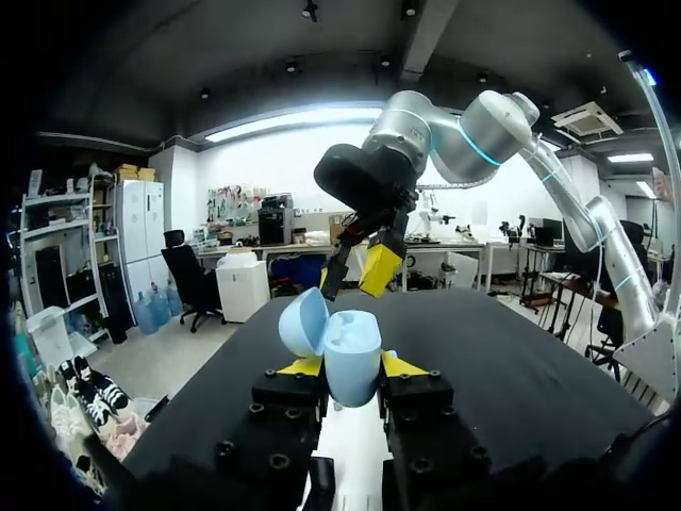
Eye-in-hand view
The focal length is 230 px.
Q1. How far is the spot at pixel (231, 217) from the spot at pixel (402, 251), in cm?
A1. 353.9 cm

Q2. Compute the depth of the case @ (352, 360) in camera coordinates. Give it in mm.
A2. 78 mm

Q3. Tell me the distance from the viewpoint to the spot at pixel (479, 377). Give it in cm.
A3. 27.8 cm

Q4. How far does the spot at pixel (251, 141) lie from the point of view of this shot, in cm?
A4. 285.0 cm

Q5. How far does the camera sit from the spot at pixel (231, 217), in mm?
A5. 3029 mm

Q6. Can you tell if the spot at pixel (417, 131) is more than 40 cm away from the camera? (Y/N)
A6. N

